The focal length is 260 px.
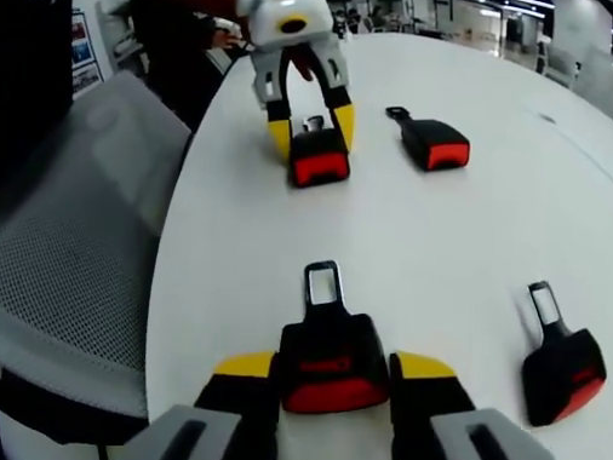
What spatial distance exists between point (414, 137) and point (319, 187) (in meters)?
0.102

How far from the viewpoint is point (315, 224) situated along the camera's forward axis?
0.192 meters

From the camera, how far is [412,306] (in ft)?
0.435

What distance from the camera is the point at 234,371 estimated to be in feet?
0.273

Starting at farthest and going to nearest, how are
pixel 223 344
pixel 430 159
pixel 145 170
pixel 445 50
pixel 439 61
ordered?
1. pixel 445 50
2. pixel 439 61
3. pixel 145 170
4. pixel 430 159
5. pixel 223 344

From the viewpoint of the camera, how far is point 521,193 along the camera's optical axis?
0.171 metres

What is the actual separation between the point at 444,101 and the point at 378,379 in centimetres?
39.9

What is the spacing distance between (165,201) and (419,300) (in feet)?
1.013

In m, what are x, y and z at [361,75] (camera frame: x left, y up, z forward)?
(-0.110, 0.330, 0.463)

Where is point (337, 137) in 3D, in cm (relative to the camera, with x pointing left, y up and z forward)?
(-2.8, 8.6, 22.6)

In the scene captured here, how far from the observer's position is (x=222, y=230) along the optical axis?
20.9 centimetres

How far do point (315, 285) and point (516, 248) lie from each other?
0.148 m

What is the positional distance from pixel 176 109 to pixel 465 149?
1383 millimetres

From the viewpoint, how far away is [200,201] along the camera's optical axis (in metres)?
0.246

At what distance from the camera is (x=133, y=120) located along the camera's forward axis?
0.284 meters

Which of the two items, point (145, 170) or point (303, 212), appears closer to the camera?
point (303, 212)

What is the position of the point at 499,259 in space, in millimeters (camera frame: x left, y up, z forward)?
(-131, -19, 137)

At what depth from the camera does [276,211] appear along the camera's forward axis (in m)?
0.211

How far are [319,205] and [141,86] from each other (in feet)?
1.252

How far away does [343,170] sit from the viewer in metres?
0.211

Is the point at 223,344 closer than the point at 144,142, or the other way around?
the point at 223,344

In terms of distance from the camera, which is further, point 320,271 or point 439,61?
point 439,61

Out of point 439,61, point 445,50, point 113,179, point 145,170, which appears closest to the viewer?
point 113,179
